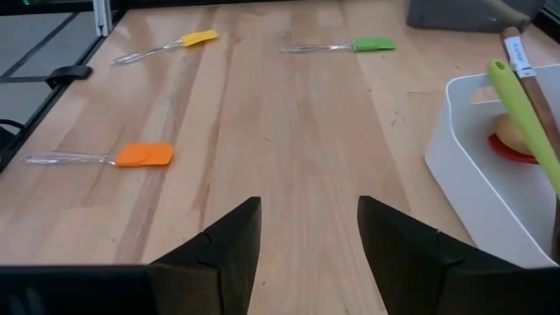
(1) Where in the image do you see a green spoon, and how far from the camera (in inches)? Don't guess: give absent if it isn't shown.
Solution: x=523, y=114, 9 inches
